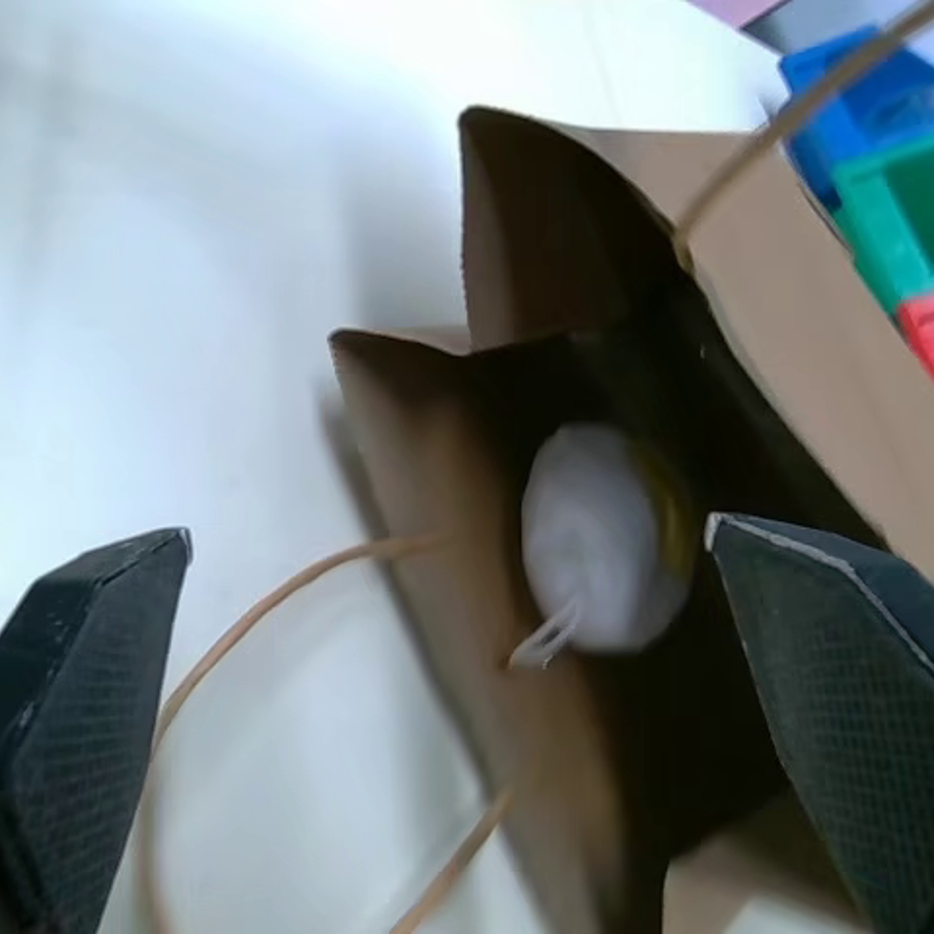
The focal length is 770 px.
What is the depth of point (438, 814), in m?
0.203
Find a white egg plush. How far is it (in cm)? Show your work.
Position in the image: (602, 536)
Opposite edges: (600, 652), (617, 429)
Span in pixels = sqrt((617 - 600)^2 + (652 - 429)^2) = 224 px
Real span ≈ 6.4 cm
Depth = focal length * real span / span in pixels = 770 * 6.4 / 224 = 22.0 cm
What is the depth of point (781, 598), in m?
0.084
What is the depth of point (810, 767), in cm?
7.9
